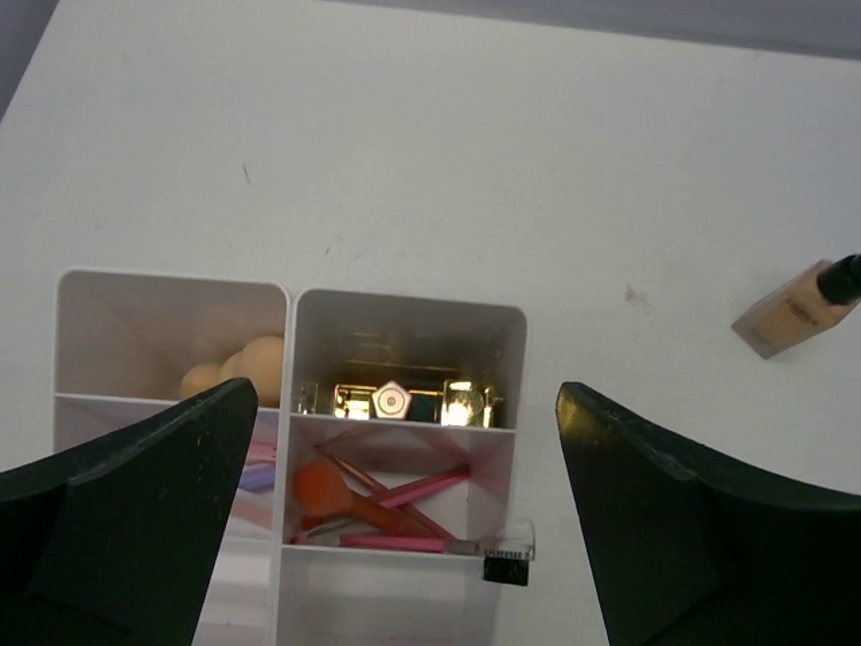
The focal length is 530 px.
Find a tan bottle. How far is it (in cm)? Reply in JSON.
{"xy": [811, 303], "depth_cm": 29.7}
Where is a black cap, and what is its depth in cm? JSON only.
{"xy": [838, 283], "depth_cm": 28.3}
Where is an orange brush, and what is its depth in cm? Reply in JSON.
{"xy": [320, 491], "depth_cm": 21.8}
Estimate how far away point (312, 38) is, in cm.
43.8
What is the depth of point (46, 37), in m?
0.427
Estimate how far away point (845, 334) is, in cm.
36.0
